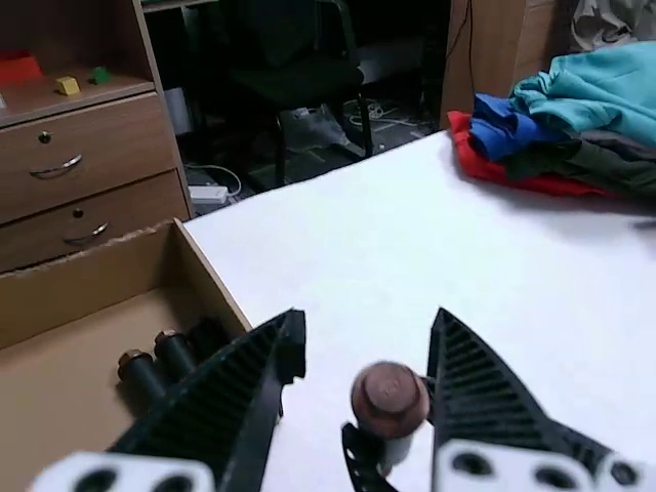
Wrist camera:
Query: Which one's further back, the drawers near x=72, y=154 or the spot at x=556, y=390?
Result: drawers near x=72, y=154
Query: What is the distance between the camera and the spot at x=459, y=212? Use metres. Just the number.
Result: 0.429
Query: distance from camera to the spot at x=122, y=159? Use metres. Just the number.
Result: 1.080
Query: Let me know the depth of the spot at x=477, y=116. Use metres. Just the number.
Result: 0.518
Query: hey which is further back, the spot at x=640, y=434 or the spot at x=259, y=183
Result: spot at x=259, y=183
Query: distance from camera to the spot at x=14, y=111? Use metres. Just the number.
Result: 0.940
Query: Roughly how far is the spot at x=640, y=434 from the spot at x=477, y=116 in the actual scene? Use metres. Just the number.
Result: 0.363
